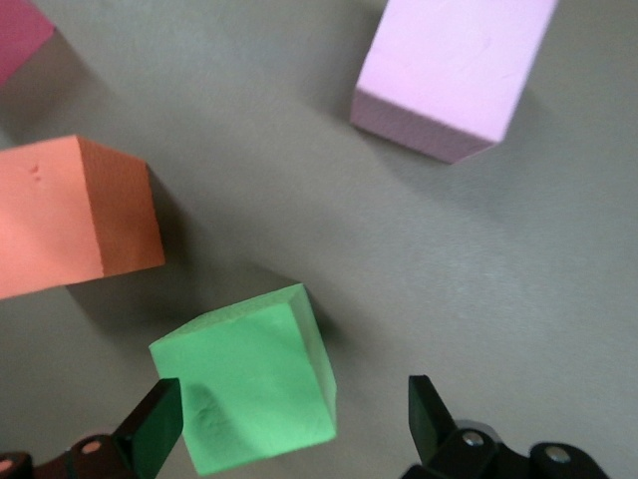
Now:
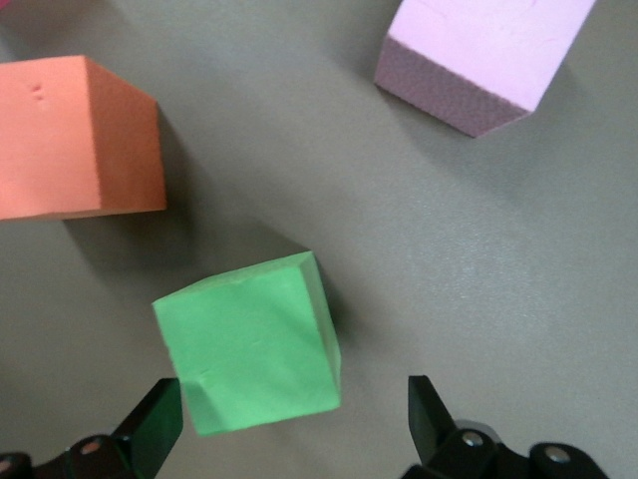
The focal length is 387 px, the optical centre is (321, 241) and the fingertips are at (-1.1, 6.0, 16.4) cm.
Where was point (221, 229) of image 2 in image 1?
[218, 275]
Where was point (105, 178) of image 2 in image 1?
[105, 246]
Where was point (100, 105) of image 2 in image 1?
[95, 178]
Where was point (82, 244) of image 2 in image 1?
[85, 306]
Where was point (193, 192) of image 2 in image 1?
[189, 243]
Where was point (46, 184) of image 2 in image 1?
[50, 259]
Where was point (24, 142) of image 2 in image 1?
[26, 221]
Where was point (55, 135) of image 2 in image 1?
[55, 212]
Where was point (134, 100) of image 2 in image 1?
[125, 166]
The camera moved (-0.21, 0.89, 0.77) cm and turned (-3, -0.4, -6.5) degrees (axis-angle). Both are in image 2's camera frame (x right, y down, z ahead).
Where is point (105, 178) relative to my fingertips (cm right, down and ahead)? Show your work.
Match in image 1: (105, 246)
Lens distortion: small
Without the rotation = (105, 246) rotated by (3, 0.4, 6.5) degrees = (110, 201)
Parallax in y = 201 - 178 = 23 px
Pixels from centre = 201 - 241 = -40 px
Depth = (focal length × move down - pixels from centre × move ahead) / parallax = (387 × 0.89 - (-40) × 0.77) / 23 = (344.43 - (-30.8)) / 23 = 375.23 / 23 = 16.3 cm
Right of the camera = (x - centre x) × depth / focal length = (105 - 321) × 16.3 / 387 = -9.1 cm
Down from the camera = (y - centre y) × depth / focal length = (178 - 241) × 16.3 / 387 = -2.7 cm
From the fingertips = (right, down, depth) - fingertips = (-9.1, -2.7, 16.3) - (-1.1, 6.0, 16.4) = (-8.0, -8.7, -0.1) cm
Between the fingers? no
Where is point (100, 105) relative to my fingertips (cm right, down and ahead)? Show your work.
Match in image 1: (95, 178)
Lens distortion: small
Without the rotation = (95, 178) rotated by (3, 0.4, 6.5) degrees = (106, 132)
Parallax in y = 132 - 105 = 27 px
Pixels from centre = 132 - 241 = -109 px
Depth = (focal length × move down - pixels from centre × move ahead) / parallax = (387 × 0.89 - (-109) × 0.77) / 27 = (344.43 - (-83.93)) / 27 = 428.36 / 27 = 15.9 cm
Right of the camera ≈ -9.2 cm
Down from the camera ≈ -5.7 cm
From the fingertips = (right, down, depth) - fingertips = (-9.2, -5.7, 15.9) - (-1.1, 6.0, 16.4) = (-8.1, -11.7, -0.5) cm
Between the fingers? no
